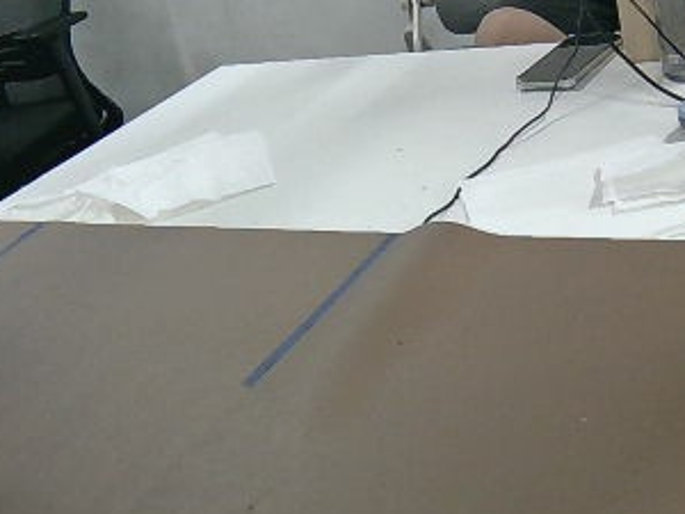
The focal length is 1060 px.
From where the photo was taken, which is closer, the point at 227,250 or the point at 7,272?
the point at 227,250

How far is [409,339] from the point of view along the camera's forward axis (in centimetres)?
66.9

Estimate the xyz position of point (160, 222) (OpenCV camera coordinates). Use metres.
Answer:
(-0.204, -0.038, 1.234)

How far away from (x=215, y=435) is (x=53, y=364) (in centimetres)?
19.7

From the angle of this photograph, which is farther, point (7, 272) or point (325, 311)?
point (7, 272)

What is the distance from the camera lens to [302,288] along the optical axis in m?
0.78

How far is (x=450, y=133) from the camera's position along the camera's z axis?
4.100ft

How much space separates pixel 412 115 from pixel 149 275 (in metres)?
0.56

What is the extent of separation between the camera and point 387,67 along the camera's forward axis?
1544mm

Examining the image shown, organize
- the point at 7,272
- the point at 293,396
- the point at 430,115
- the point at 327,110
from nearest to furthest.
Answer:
the point at 293,396
the point at 7,272
the point at 430,115
the point at 327,110

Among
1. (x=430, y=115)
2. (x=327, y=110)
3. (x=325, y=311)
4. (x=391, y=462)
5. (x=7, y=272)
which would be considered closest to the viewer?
(x=391, y=462)

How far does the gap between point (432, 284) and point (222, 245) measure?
0.23 m

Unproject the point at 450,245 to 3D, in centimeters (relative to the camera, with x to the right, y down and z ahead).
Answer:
(7.9, -0.8, 76.5)

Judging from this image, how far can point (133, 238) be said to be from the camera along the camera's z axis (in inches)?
37.51

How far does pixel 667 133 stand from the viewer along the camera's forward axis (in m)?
1.07

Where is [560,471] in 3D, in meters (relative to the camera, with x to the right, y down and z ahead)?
(0.109, 0.108, 0.517)

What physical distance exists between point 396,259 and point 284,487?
0.24m

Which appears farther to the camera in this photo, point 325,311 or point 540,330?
point 325,311

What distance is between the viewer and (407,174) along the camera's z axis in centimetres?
117.4

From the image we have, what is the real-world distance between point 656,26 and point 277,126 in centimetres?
51.6

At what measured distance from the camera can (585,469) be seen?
0.51 meters

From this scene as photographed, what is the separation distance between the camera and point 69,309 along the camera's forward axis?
0.86m

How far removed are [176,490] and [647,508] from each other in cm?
26.7
